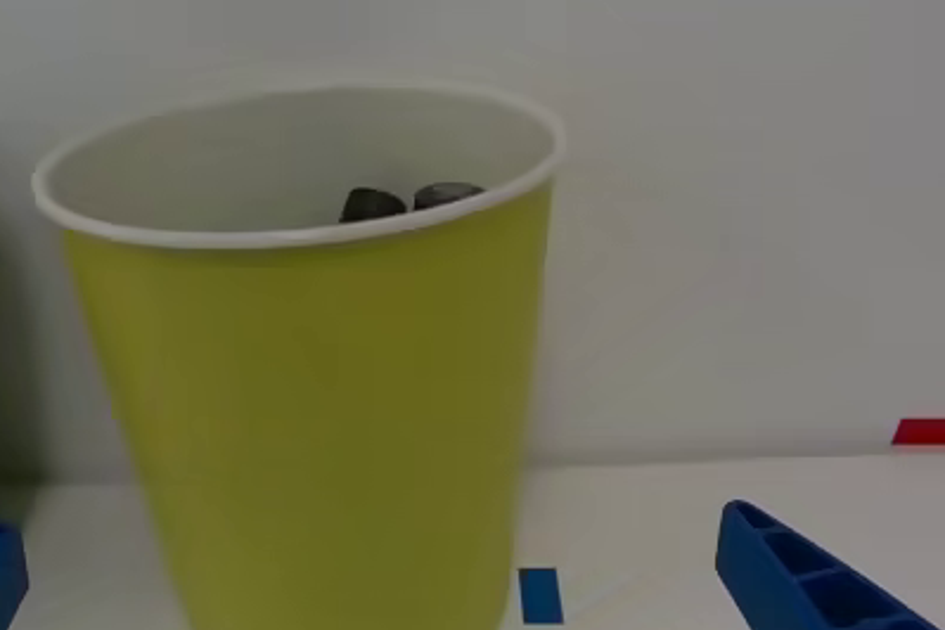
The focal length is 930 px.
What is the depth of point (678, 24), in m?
0.439
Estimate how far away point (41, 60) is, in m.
0.450
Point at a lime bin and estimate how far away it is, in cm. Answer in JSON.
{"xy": [320, 460], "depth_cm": 32.1}
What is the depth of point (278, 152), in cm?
45.8
